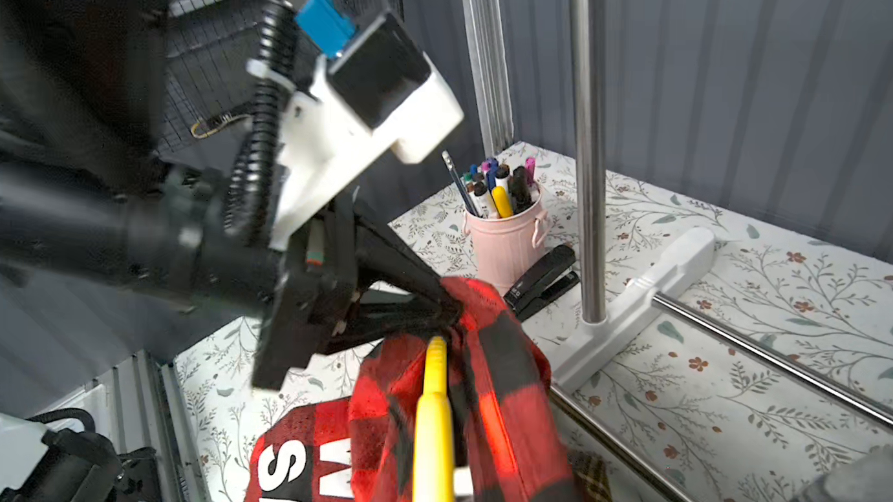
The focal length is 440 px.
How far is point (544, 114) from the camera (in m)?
0.784
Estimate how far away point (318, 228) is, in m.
0.176
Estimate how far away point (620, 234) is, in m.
0.600
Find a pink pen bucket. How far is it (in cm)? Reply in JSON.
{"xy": [507, 243], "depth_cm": 50.5}
